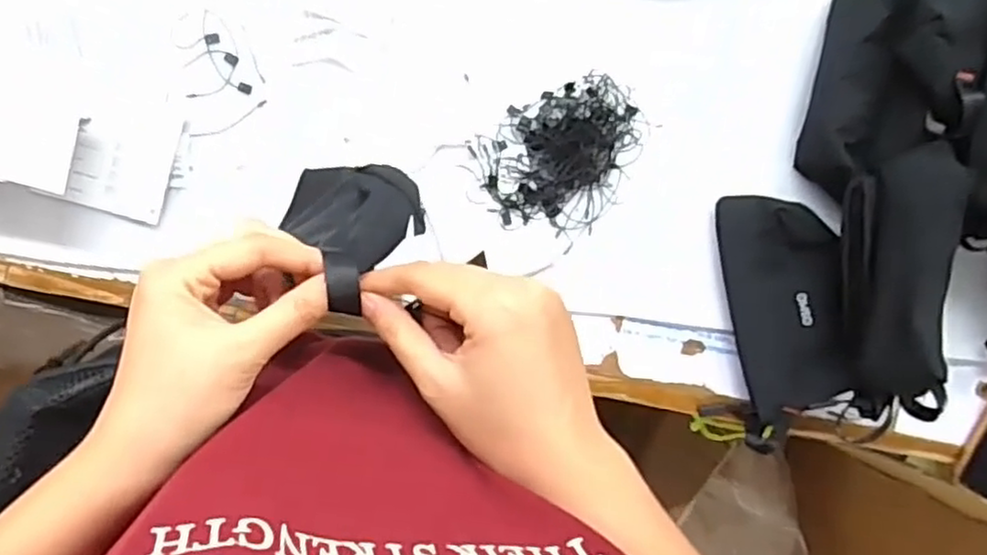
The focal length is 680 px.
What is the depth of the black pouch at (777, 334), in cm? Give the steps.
Opposite edges: (740, 196), (777, 431)
Actual span ≈ 19.4 cm
Span in pixels = √((777 − 740)² + (431 − 196)²) = 238 px
Distance = focal length × actual span / span in pixels = 680 × 19.4 / 238 = 55.4 cm
